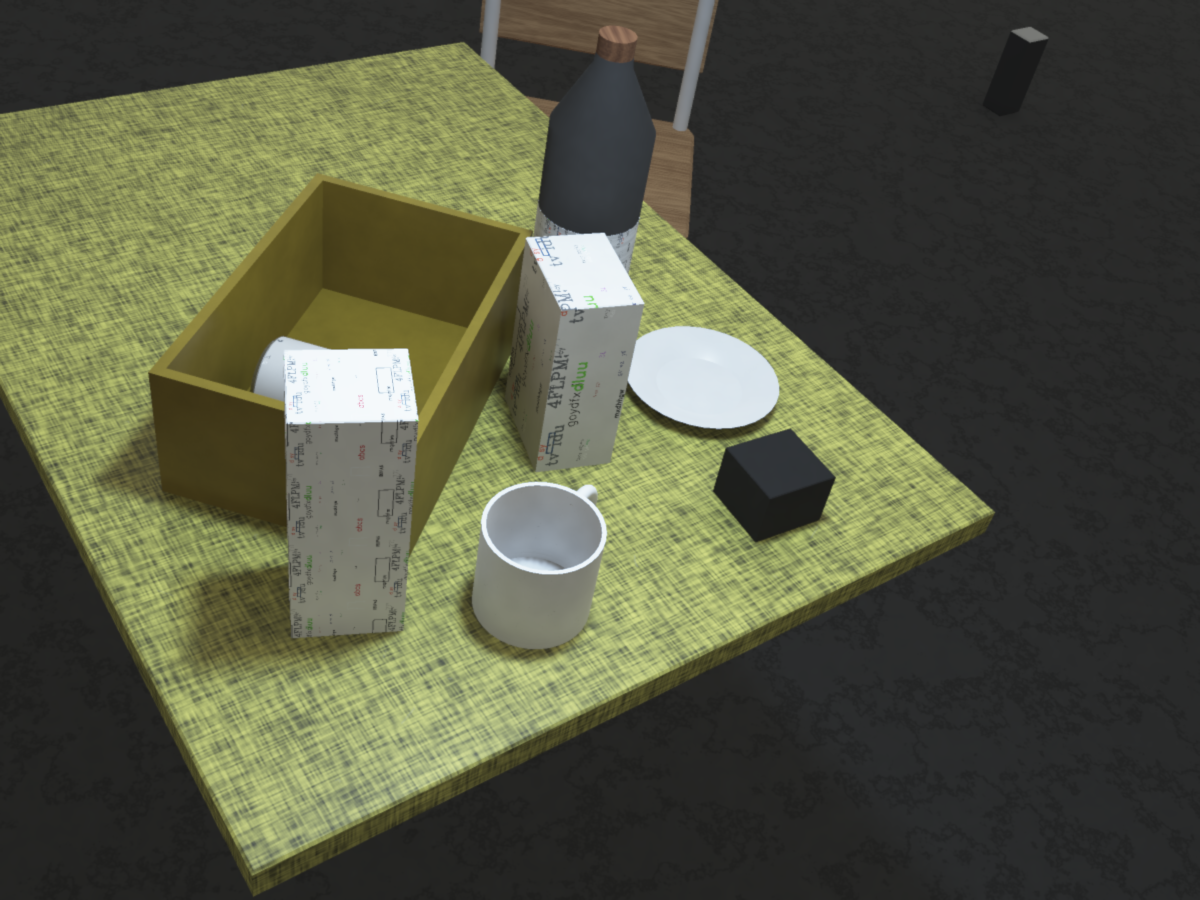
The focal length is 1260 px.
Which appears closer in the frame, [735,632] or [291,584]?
[291,584]

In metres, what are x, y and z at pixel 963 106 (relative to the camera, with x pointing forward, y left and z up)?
(3.753, -1.079, 1.020)

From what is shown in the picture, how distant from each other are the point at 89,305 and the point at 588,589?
549mm

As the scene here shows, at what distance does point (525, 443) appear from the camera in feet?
3.52

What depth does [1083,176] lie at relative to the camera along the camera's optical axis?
11.615ft

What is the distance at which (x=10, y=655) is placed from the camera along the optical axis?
1886mm

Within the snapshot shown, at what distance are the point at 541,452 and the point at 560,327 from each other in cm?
13.0

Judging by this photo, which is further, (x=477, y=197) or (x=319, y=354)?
(x=477, y=197)

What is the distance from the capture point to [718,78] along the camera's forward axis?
11.957 feet

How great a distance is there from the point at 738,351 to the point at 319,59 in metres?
2.53

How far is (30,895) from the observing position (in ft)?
5.35

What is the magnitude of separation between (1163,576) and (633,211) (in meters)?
1.75

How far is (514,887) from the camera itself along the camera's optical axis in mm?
1737

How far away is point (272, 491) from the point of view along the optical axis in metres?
0.95

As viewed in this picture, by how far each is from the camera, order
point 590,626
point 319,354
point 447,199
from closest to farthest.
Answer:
point 319,354 < point 590,626 < point 447,199

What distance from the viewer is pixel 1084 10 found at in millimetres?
4471

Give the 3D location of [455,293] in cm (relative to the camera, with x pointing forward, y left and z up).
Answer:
(115.7, 13.2, 14.3)
